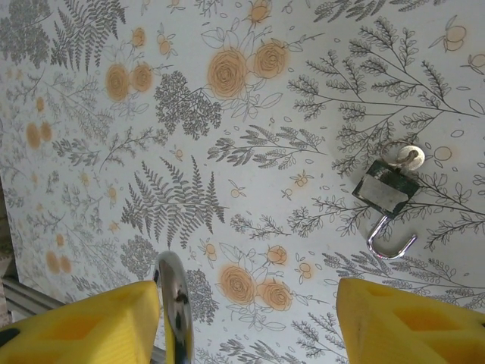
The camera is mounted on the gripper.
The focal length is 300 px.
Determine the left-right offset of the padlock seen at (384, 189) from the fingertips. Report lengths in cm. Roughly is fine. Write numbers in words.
nine centimetres to the right

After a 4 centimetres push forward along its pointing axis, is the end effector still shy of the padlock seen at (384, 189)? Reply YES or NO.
YES

